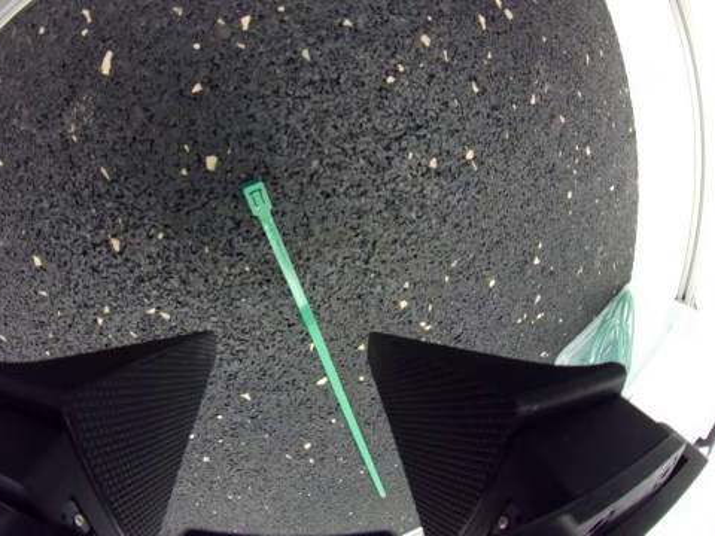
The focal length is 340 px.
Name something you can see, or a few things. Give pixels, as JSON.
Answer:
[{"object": "tie", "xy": [316, 337]}]

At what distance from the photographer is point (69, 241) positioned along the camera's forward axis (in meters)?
0.103

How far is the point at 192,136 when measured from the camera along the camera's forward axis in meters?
0.108

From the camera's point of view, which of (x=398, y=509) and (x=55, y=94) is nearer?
(x=55, y=94)

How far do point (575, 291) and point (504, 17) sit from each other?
0.203 m

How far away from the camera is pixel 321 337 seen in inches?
6.39

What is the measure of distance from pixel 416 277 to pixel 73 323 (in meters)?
0.170

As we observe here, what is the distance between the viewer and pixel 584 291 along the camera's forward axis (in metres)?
0.239

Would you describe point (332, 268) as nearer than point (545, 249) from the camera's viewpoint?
Yes

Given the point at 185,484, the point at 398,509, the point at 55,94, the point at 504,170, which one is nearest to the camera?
the point at 55,94

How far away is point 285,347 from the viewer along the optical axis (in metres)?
0.159

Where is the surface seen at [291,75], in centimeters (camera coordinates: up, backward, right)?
(7.3, -11.1, -2.3)

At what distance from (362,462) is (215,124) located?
237 millimetres

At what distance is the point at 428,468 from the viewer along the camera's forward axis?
0.079 meters

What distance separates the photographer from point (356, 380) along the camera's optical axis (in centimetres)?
18.3

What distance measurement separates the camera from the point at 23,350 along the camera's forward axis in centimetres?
11.0

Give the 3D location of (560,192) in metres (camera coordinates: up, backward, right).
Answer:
(0.045, -0.184, 0.132)

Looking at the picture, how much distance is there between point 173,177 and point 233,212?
0.090 ft
